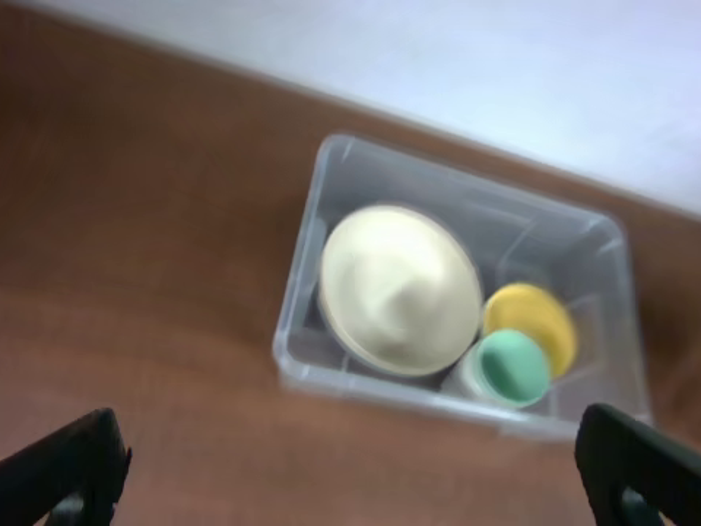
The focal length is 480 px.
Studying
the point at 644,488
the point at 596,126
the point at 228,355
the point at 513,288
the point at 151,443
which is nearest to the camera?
the point at 644,488

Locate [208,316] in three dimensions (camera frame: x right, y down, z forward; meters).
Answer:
(-0.162, 0.061, 0.542)

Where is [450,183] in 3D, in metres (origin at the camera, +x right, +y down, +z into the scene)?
(0.120, -0.095, 0.567)

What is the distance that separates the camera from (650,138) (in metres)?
0.728

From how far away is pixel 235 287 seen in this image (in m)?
0.566

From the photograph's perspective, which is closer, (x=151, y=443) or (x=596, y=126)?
(x=151, y=443)

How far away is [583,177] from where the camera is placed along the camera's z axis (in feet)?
2.683

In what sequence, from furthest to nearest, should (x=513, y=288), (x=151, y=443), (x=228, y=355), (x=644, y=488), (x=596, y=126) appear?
(x=596, y=126) > (x=513, y=288) > (x=228, y=355) > (x=151, y=443) > (x=644, y=488)

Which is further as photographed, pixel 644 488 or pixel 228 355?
pixel 228 355

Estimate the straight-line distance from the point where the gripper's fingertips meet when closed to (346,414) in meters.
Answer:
0.458

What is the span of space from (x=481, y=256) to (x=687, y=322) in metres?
0.359

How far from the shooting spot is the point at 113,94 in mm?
644

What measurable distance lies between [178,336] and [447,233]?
1.116 feet

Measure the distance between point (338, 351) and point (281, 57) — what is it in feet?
1.466

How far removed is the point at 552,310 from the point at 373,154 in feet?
0.967

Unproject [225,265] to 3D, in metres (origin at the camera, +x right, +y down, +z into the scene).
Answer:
(-0.151, 0.003, 0.575)

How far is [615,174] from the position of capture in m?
0.805

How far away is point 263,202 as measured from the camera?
0.628 meters

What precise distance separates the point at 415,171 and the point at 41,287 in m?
0.432

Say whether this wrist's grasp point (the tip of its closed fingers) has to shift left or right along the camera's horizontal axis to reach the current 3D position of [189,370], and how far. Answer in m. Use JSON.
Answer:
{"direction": "left", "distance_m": 0.174}

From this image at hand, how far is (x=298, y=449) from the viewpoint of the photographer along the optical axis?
503 mm

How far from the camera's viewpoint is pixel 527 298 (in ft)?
1.931

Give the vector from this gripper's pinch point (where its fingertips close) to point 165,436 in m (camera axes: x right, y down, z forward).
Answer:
(-0.186, 0.140, 0.381)

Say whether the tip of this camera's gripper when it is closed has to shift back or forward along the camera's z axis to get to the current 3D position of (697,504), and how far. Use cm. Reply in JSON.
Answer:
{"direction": "back", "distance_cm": 3.2}

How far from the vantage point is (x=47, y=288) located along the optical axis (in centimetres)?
51.0

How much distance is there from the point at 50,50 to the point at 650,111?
85.9 cm

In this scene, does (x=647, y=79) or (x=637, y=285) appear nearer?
(x=647, y=79)
